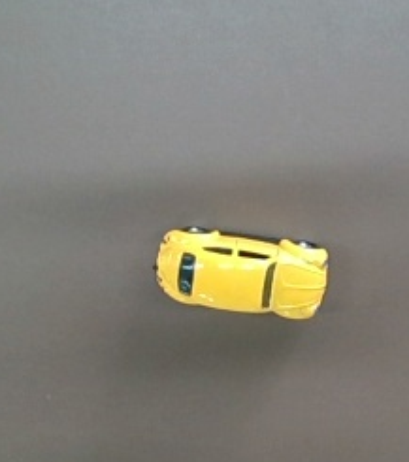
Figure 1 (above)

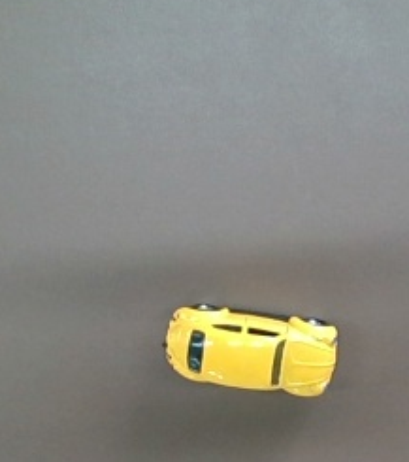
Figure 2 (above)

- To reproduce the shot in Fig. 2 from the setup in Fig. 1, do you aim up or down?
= up
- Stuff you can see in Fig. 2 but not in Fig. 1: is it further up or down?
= up
